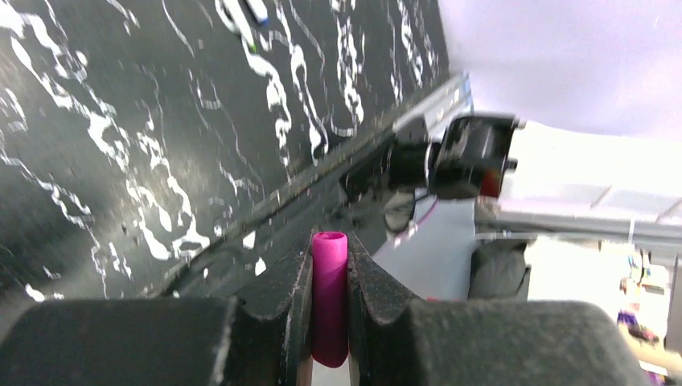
(1) Could you check which is nearer to the camera, the point at (512,296) or the point at (621,125)?
A: the point at (512,296)
B: the point at (621,125)
Solution: B
(2) Which object, the point at (187,62) or the magenta cap at (330,281), has more distance to the camera?
A: the point at (187,62)
B: the magenta cap at (330,281)
Solution: A
(3) Depth check: which is nearer the camera, the point at (421,119) or the point at (550,173)?
A: the point at (421,119)
B: the point at (550,173)
Solution: B
(4) Tell me the distance from the camera to the point at (235,112).
A: 6.9 in
B: 11.1 in
Solution: B
